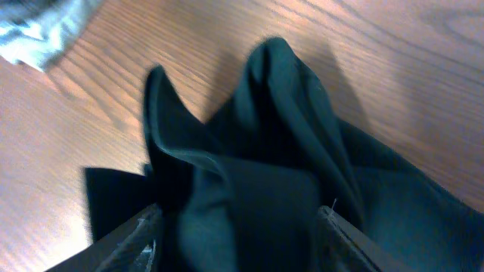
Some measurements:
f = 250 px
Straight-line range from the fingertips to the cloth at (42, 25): 13.4 inches.
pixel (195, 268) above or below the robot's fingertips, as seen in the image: Below.
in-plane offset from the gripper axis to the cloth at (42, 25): 9.1 inches to the left; 2.8 inches up.
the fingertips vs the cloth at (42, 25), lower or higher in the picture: Lower.
